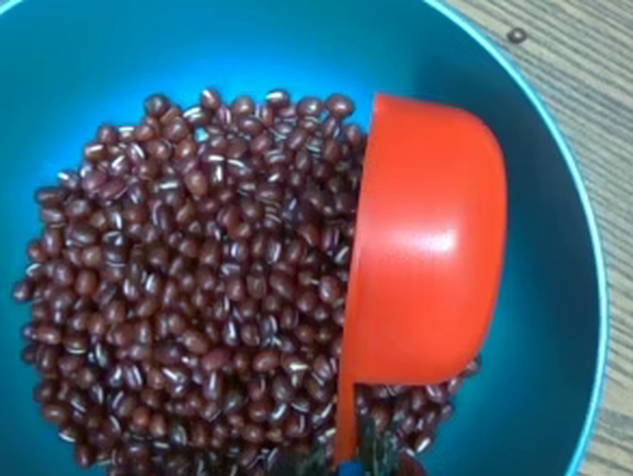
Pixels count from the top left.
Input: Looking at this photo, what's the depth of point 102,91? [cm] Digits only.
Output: 19.7
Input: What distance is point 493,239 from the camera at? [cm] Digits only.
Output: 13.2
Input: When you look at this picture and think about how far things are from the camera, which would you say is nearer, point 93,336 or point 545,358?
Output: point 545,358
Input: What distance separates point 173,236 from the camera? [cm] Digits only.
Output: 20.1
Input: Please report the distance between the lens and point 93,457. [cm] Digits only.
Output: 20.3
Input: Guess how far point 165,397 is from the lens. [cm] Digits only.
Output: 20.2
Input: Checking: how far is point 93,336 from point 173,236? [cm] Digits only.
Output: 3.6
